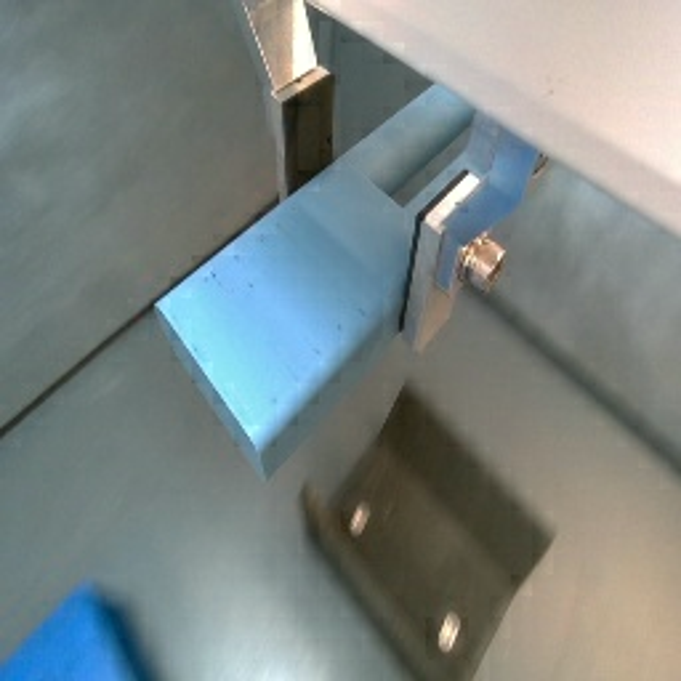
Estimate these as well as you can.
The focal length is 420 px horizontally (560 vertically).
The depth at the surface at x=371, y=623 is 270 millimeters.
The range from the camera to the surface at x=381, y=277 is 131 millimeters.
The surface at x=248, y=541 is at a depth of 291 millimeters.
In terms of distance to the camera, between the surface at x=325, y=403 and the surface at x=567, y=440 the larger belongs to the surface at x=567, y=440.
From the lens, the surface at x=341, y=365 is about 121 millimeters away.
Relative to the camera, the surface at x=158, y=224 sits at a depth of 367 millimeters.
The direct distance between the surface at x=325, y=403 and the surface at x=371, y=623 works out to 192 millimeters.
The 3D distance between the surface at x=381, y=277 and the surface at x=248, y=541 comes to 213 millimeters.
